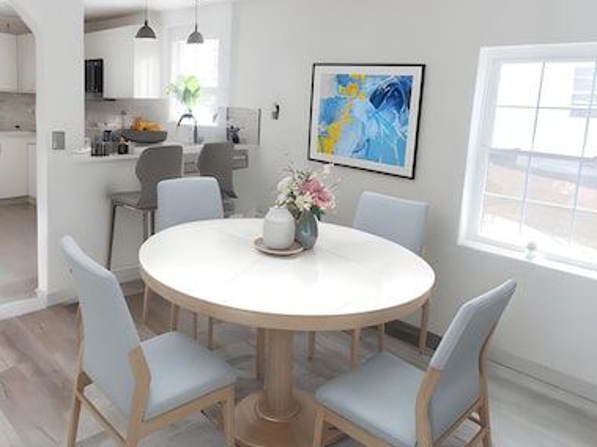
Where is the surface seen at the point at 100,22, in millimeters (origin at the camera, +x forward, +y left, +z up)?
(5878, 2638, 2676)

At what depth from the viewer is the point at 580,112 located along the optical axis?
8.35 ft

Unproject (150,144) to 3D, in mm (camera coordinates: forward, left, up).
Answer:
(4121, 1335, 729)

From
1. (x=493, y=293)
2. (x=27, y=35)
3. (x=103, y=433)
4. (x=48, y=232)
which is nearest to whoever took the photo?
(x=493, y=293)

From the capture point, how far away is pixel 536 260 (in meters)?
2.75

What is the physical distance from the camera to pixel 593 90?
2.49 metres

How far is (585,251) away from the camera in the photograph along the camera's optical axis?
2669 mm

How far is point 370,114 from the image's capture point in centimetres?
326

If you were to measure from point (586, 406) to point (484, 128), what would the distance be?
5.27 feet

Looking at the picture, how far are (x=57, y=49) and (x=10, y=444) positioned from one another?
2.30 meters

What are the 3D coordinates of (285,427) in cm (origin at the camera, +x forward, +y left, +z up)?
(228, 6, -92)

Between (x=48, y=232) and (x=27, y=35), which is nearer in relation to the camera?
(x=48, y=232)

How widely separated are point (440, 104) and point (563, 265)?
116 cm

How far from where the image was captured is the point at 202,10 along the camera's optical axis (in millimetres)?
4389

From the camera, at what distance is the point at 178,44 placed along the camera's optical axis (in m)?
4.85

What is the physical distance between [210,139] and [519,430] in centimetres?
333

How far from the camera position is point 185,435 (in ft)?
7.31

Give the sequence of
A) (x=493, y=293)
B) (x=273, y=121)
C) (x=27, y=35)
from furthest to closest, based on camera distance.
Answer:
(x=27, y=35)
(x=273, y=121)
(x=493, y=293)

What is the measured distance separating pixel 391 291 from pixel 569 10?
179cm

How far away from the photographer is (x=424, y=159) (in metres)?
3.06

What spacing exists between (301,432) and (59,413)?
1.14m

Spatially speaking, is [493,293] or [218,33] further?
[218,33]

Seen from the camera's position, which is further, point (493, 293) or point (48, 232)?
point (48, 232)
